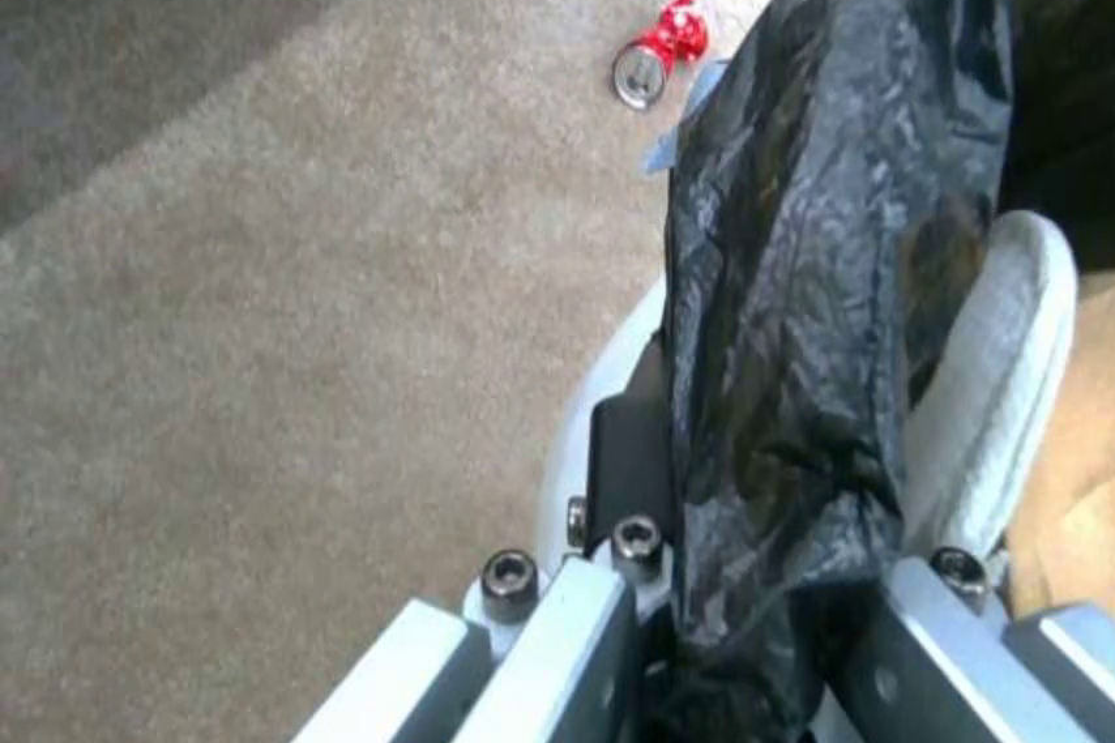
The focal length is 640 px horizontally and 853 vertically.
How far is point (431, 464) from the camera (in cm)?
46.7
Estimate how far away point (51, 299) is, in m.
0.403
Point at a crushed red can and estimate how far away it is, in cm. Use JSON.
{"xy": [680, 33], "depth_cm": 66.6}
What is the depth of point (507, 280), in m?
0.541
